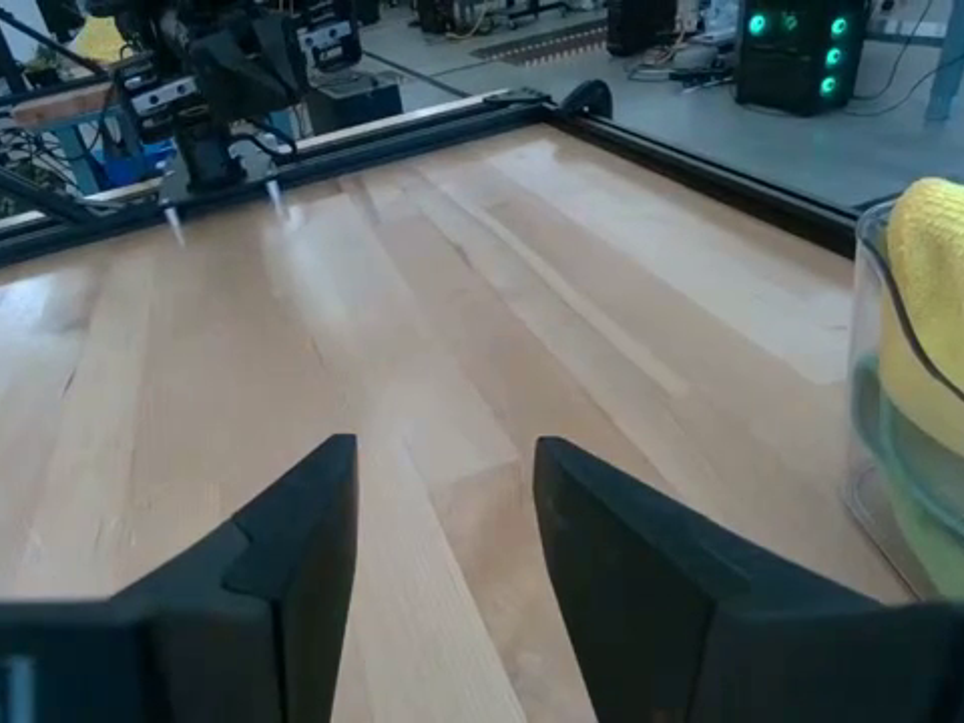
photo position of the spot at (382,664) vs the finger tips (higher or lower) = Lower
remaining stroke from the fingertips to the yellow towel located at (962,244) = 6.3 centimetres
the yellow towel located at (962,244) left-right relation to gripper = Right
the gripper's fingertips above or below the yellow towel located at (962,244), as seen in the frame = Below
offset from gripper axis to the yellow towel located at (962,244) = Right by 12.8 centimetres, then up by 2.7 centimetres
